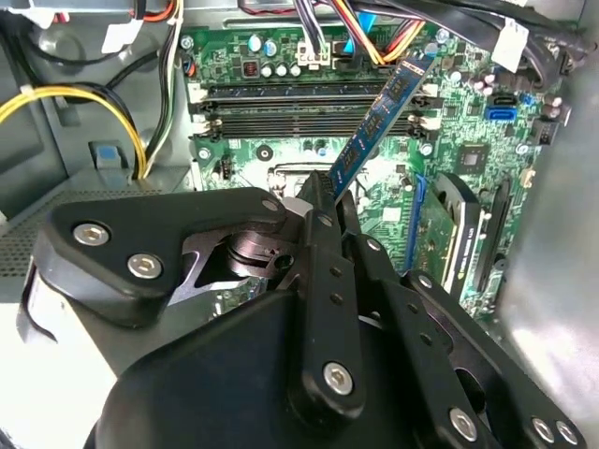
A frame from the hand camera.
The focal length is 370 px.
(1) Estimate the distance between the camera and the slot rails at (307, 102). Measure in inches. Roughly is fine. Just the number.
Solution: 9
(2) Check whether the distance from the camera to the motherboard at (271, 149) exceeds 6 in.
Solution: yes
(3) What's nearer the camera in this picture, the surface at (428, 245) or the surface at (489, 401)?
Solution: surface at (489, 401)
